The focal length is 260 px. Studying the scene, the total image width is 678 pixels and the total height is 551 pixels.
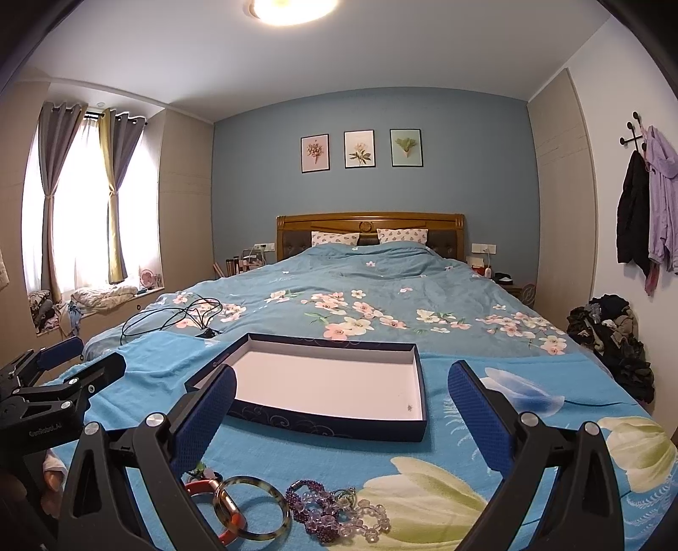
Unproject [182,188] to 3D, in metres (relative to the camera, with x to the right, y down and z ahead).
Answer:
(-1.696, -1.134, 2.268)

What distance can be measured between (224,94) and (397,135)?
1.807 meters

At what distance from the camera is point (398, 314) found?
0.919 metres

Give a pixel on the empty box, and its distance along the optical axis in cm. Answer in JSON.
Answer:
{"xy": [326, 384], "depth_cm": 35.4}

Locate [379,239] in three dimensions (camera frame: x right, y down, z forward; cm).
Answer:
(34.3, -47.6, 225.3)

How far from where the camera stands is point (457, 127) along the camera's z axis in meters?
1.957

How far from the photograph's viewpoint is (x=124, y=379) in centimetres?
30.8

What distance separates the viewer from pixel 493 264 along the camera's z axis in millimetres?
2201

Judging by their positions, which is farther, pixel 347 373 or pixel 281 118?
pixel 281 118

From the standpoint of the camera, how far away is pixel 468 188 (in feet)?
6.866

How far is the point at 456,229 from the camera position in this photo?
7.028ft

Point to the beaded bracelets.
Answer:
(337, 511)

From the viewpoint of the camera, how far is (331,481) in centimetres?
19.2

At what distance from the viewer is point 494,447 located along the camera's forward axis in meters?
0.060

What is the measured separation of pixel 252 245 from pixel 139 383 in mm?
2617

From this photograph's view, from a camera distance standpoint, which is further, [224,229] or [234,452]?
[224,229]

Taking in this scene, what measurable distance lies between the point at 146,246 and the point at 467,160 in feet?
10.778

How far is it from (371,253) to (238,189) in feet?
5.710

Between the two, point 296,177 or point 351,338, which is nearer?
point 351,338
